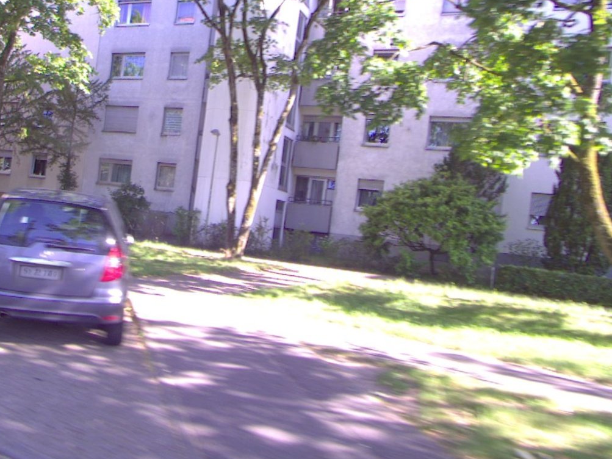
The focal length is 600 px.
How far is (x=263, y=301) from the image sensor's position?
10940mm

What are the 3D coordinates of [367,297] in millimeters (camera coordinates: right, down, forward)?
(1235, 1344, 12727)

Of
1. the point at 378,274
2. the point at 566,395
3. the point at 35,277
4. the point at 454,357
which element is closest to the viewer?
the point at 35,277

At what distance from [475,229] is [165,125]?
16.7 meters

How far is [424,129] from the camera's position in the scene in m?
26.3

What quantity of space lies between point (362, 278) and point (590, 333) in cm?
675

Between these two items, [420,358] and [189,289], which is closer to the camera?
[420,358]

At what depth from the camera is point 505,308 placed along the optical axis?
14.0 metres

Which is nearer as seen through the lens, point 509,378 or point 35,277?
point 35,277

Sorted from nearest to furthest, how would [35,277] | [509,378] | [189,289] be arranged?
[35,277]
[509,378]
[189,289]

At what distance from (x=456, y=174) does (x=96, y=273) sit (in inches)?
845

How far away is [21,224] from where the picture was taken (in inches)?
273

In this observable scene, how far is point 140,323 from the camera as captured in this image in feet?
24.8

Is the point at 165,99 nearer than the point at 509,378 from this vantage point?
No

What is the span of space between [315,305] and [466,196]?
11778mm

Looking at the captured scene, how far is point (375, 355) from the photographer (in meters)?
7.50

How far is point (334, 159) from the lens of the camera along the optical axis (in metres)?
27.4

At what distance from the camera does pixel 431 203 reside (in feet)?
69.5

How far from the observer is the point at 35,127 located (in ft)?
96.4

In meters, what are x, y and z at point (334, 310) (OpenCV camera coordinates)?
(0.48, 1.40, 11.06)

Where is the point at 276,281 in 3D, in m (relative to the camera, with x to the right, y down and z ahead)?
(-0.73, 1.21, 14.63)

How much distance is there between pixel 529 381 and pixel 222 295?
540cm

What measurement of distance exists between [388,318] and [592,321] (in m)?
5.45
